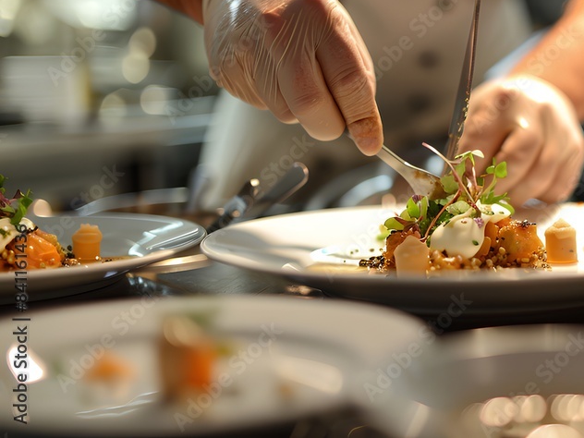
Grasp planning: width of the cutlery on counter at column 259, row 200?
2.2 cm
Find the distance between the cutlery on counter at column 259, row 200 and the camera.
80.0 cm
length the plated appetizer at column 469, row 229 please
10.2 cm
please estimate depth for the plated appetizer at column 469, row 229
64.5 cm
